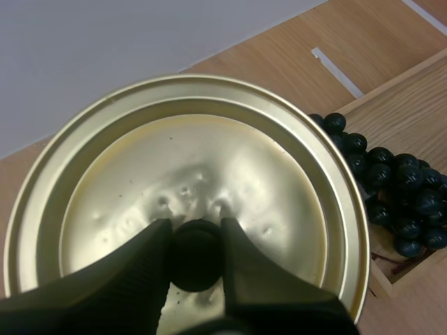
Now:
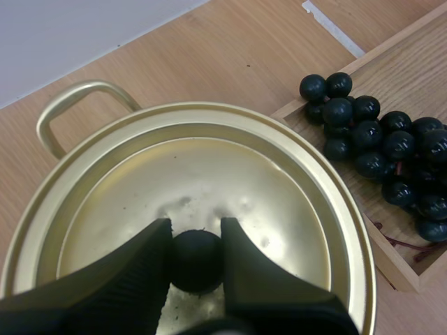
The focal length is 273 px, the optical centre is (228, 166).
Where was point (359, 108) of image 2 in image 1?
[349, 143]
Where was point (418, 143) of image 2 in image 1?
[394, 175]
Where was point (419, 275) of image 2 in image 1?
[392, 284]
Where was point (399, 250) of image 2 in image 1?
[378, 263]
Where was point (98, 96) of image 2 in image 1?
hidden
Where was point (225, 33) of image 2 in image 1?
[245, 73]
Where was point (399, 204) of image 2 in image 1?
[379, 224]
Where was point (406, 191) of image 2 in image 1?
[384, 213]
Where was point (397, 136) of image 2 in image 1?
[378, 168]
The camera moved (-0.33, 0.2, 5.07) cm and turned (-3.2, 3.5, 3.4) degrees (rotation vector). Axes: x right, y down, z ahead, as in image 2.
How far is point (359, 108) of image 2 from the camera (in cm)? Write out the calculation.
Same point in image 1: (349, 143)
Lens distortion: small
With the camera's turn undone = (349, 143) rotated by (3.2, -3.5, -3.4) degrees = (328, 122)
Disparity in x = 328 - 359 = -31 px
Pixels from centre = 328 - 228 = 100 px
Depth = (focal length × move right - pixels from centre × move ahead) / disparity = (273 × (-0.33) - 100 × 5.07) / (-31) = (-90.09 - 507) / (-31) = -597.09 / (-31) = 19.3 cm
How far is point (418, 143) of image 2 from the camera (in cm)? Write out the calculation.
Same point in image 1: (394, 175)
Lens distortion: small
With the camera's turn undone = (394, 175) rotated by (3.2, -3.5, -3.4) degrees = (372, 151)
Disparity in x = 372 - 418 = -46 px
Pixels from centre = 372 - 228 = 144 px
Depth = (focal length × move right - pixels from centre × move ahead) / disparity = (273 × (-0.33) - 144 × 5.07) / (-46) = (-90.09 - 730.08) / (-46) = -820.17 / (-46) = 17.8 cm
